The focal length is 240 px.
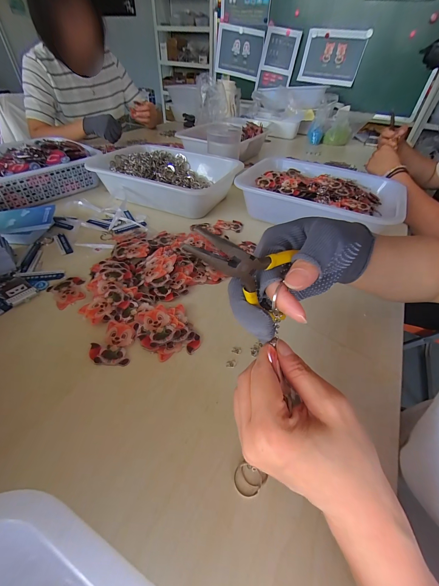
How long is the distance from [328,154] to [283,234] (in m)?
1.134

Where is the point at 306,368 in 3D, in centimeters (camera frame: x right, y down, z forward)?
(6.1, 5.3, 16.7)

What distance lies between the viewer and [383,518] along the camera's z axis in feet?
0.430

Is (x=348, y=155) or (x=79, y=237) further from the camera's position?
(x=348, y=155)

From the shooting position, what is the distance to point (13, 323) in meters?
0.319

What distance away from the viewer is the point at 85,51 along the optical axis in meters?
0.908

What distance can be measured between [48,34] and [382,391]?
1400 mm

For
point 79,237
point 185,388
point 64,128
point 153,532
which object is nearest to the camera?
point 153,532

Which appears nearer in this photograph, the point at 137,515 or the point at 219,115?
the point at 137,515

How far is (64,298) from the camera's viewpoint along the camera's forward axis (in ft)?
1.176

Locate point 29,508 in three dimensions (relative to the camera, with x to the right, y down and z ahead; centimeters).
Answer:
(-10.9, 12.3, 13.6)

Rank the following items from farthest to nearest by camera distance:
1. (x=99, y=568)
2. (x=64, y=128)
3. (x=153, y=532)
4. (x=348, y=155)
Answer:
(x=348, y=155) → (x=64, y=128) → (x=153, y=532) → (x=99, y=568)

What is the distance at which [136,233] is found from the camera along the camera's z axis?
483 mm

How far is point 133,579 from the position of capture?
0.120 metres

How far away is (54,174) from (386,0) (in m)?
1.571

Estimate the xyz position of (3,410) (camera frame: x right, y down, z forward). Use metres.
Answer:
(-0.226, 0.122, 0.249)

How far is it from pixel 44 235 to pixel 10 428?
369mm

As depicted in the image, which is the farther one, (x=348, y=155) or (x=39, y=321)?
(x=348, y=155)

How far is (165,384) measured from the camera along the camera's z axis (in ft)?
0.899

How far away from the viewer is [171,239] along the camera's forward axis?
455mm

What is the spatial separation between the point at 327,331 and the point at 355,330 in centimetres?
4.2

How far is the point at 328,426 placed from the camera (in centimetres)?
13.9
